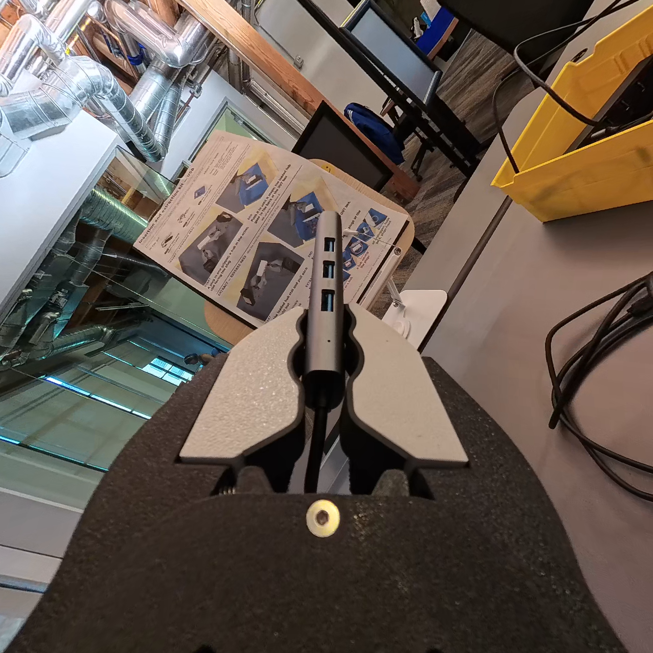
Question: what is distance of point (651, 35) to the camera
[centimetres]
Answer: 32.3

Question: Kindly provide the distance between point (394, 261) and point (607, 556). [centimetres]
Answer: 36.6

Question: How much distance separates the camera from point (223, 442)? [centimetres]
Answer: 6.6

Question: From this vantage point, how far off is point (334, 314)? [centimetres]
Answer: 11.1

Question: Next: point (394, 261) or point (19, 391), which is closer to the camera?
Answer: point (394, 261)

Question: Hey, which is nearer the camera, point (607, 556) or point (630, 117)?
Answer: point (607, 556)

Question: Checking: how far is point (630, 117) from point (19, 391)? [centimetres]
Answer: 583.5

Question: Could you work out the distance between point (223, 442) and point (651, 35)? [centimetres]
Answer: 60.9

